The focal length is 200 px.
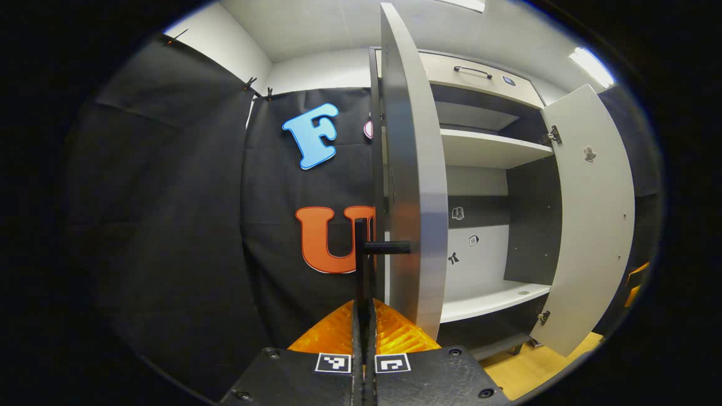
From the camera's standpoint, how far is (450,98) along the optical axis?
0.411 m

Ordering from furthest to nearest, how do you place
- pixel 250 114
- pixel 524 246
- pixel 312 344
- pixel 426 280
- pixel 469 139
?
pixel 250 114
pixel 524 246
pixel 469 139
pixel 426 280
pixel 312 344

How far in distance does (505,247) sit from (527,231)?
128mm

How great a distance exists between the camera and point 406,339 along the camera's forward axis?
8.0 cm

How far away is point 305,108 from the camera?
82.8 cm

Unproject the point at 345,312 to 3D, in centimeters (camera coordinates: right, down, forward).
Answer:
(-1.1, 8.2, 11.5)

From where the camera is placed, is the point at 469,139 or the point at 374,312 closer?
the point at 374,312

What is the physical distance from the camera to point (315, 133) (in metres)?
0.808

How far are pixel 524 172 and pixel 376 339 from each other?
0.683 meters

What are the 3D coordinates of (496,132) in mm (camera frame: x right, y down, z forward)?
(495, -305, 579)

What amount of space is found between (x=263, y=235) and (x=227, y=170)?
319mm

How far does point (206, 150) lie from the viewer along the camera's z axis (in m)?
0.516

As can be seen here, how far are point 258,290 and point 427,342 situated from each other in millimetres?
834

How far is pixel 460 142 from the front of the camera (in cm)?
37.4

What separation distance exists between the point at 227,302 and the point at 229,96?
0.899 metres

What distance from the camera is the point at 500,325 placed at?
432 millimetres

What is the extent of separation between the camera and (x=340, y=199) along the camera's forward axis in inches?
30.36

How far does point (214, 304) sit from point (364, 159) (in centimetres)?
84.9

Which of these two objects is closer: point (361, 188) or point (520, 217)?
point (520, 217)

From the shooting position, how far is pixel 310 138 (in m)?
0.804

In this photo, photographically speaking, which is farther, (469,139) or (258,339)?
(258,339)

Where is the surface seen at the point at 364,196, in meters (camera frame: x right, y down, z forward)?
(0.015, -0.031, 0.778)

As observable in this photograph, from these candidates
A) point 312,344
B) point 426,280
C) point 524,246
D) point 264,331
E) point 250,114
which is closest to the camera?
point 312,344
